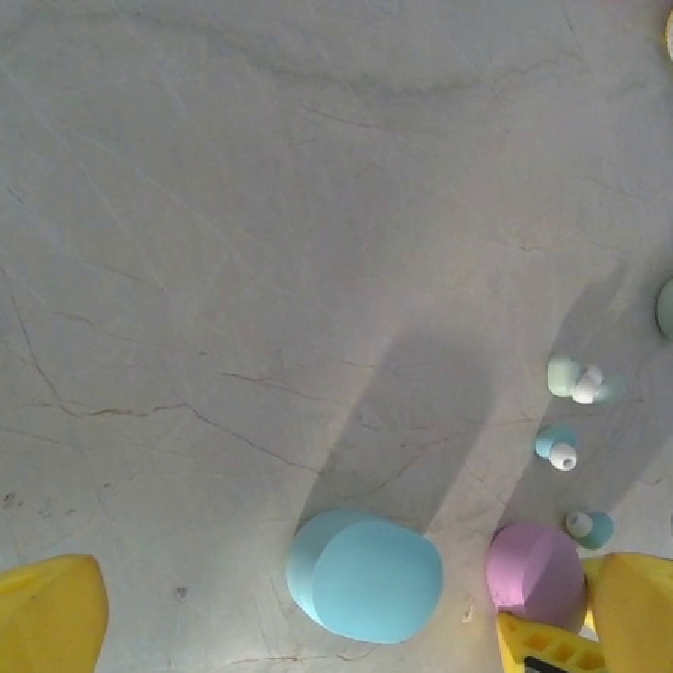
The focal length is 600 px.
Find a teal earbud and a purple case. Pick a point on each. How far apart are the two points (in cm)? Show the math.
Teal earbud: at (590, 527), depth: about 29.5 cm
Purple case: at (534, 572), depth: about 25.1 cm
Gap in the image plane: about 4.3 cm
Depth gap = 29.5 - 25.1 = 4.4 cm
Straight-line distance = sqrt(gap in the image plane^2 + depth gap^2) = sqrt(4.3^2 + 4.4^2) = 6.2 cm
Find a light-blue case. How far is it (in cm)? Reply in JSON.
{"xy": [364, 575], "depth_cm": 19.8}
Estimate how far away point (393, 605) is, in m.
0.206
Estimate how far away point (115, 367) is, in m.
0.176
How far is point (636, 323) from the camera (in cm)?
32.9
